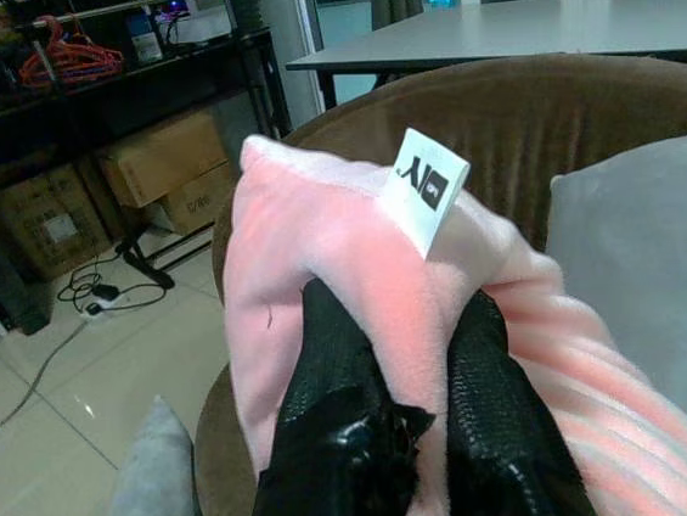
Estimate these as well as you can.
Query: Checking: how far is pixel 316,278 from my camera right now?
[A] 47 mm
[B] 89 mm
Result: [B]
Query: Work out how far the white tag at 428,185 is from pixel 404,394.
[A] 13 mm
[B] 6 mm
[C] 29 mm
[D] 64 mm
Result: [C]
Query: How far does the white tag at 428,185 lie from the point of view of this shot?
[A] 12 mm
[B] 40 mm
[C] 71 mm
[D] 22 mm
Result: [C]
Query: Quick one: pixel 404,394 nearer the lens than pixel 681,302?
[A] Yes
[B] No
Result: [A]
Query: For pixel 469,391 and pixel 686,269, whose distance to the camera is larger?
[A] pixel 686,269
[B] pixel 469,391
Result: [A]
